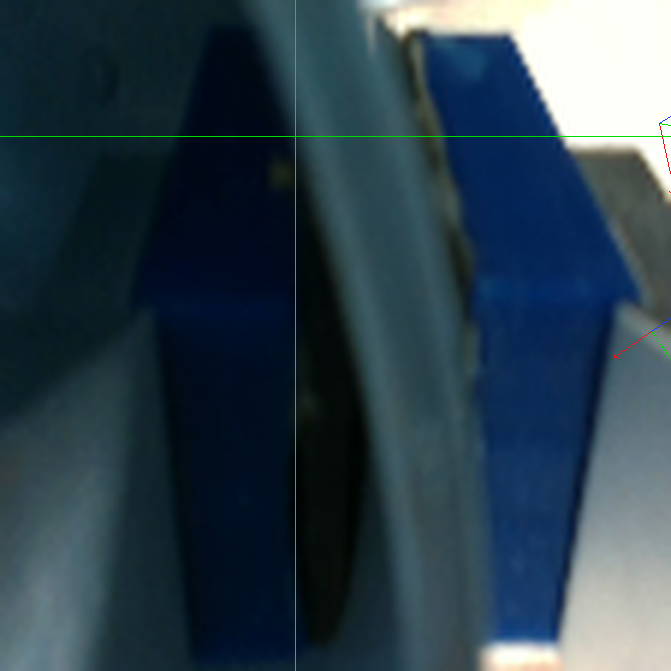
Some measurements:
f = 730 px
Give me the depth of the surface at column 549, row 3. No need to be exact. 597 millimetres
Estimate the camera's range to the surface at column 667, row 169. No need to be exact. 620 millimetres
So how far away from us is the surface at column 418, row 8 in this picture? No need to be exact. 615 millimetres
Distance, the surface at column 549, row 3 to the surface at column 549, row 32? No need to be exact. 17 millimetres
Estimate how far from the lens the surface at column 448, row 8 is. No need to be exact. 611 millimetres
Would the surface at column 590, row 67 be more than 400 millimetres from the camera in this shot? Yes
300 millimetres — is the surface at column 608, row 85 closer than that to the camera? No
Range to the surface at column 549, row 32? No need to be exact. 603 millimetres
